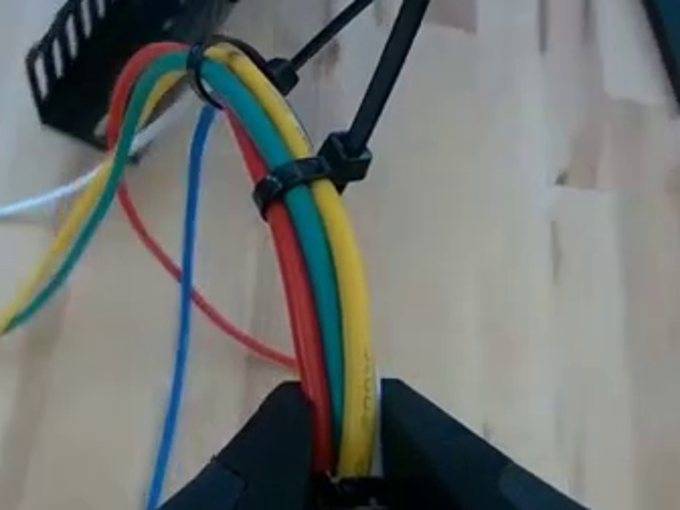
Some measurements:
[INFO] the spot at pixel (628,235) distance from lens: 41 cm
[INFO] the spot at pixel (596,258) distance to camera: 40 cm
[INFO] the spot at pixel (96,316)–the spot at pixel (336,411) distance: 25 cm
